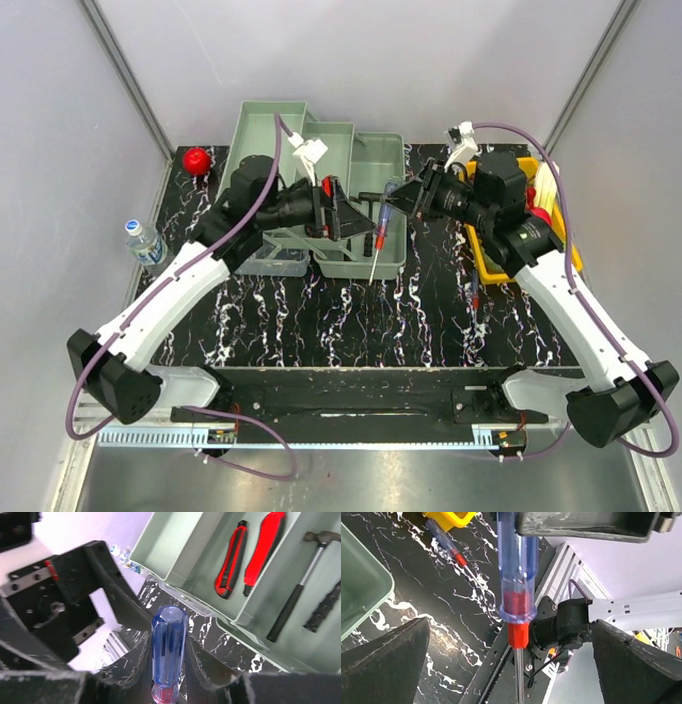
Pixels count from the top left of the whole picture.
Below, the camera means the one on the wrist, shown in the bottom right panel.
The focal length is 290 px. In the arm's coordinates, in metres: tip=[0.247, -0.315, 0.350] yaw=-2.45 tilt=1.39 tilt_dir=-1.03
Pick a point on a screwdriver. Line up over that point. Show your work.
Screwdriver: pixel (516, 540)
Where the gripper would land: (344, 690)
Error right in the picture ≈ -0.008 m (as if seen from straight overhead; perspective puts the point's pixel right of the landing spot)
Error up in the picture ≈ 0.040 m
Picture right, in the arm's axes = (cos(yaw), sin(yaw)) = (cos(-2.45), sin(-2.45)) = (-0.770, -0.638)
Picture up, in the arm's axes = (-sin(yaw), cos(yaw)) = (0.638, -0.770)
Move = error right × picture right + error up × picture up = -0.008 × (-0.770, -0.638) + 0.040 × (0.638, -0.770) = (0.032, -0.026) m
Goal = tip + move = (0.247, -0.315) + (0.032, -0.026) = (0.279, -0.341) m
Distance to move = √(0.032² + (-0.026)²) = 0.041 m
Lined up to begin with (within 0.02 m)? 0.041 ≥ 0.02, so no
